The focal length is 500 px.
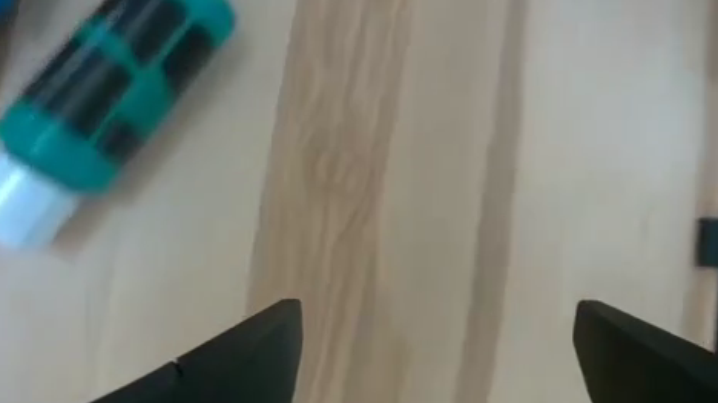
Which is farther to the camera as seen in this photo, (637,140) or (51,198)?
(637,140)

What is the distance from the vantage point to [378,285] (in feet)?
0.647

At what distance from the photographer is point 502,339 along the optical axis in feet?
0.680

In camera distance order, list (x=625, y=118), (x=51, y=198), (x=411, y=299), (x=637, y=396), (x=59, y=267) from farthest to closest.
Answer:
(x=625, y=118), (x=411, y=299), (x=59, y=267), (x=51, y=198), (x=637, y=396)

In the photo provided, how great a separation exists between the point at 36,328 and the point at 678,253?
0.274 meters

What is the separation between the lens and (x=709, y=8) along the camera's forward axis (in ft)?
0.826

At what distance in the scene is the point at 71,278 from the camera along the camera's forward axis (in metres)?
0.174

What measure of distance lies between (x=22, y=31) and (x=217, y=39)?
0.065 metres

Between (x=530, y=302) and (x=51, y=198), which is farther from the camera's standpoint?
(x=530, y=302)

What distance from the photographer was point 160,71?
16.0 cm

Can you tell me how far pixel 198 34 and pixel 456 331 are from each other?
146 mm

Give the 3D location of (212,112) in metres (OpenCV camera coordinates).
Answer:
(-0.053, -0.032, 0.189)

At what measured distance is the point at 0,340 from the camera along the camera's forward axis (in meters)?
0.167

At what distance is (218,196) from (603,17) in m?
0.196

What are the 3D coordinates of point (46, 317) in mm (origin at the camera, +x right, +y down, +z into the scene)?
(-103, 39, 171)

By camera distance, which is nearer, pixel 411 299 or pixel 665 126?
pixel 411 299

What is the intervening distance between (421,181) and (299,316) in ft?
0.375

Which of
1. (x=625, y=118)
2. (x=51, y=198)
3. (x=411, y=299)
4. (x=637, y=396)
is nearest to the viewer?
(x=637, y=396)

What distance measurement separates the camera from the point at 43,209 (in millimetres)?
152

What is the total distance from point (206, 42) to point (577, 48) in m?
0.165

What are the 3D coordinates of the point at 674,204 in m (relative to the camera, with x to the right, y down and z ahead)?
(0.158, 0.001, 0.235)

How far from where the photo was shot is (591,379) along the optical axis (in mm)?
94

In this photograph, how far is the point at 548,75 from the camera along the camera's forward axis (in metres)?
0.224
